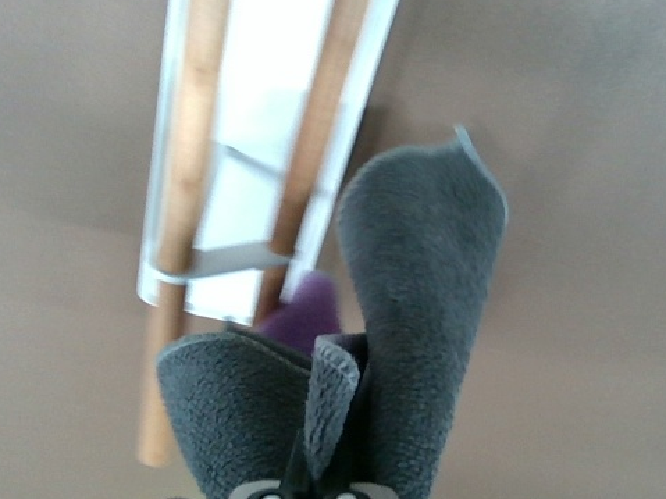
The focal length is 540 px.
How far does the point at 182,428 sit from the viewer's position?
18.2 centimetres

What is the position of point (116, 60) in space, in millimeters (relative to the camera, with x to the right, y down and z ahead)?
(-115, -100, 295)

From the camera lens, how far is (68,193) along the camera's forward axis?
33.6cm

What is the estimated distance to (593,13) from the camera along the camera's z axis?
28.0cm

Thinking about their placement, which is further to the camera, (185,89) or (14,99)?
(14,99)

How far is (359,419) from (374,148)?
189 millimetres

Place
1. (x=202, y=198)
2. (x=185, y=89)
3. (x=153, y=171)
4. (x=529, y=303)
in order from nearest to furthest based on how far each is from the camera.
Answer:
1. (x=185, y=89)
2. (x=202, y=198)
3. (x=153, y=171)
4. (x=529, y=303)

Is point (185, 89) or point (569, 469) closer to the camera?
point (185, 89)

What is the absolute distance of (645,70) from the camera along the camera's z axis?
11.57 inches

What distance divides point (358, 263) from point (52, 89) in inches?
8.34

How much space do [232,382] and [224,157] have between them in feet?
0.58

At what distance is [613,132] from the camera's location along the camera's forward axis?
31.3cm

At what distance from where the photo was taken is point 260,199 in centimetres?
33.3

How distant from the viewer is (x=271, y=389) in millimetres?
177

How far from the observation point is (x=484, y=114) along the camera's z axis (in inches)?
12.14

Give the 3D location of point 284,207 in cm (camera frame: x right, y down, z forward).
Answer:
(-2.0, -1.7, 22.8)

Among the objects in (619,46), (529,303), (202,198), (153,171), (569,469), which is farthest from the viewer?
(569,469)

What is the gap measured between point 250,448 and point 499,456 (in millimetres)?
362

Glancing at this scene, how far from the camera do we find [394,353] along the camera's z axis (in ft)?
0.60

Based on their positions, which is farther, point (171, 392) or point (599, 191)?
point (599, 191)

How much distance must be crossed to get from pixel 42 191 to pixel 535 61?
0.30m

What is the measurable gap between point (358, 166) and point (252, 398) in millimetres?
184

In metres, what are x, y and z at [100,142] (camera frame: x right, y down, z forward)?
(-0.134, -0.061, 0.319)
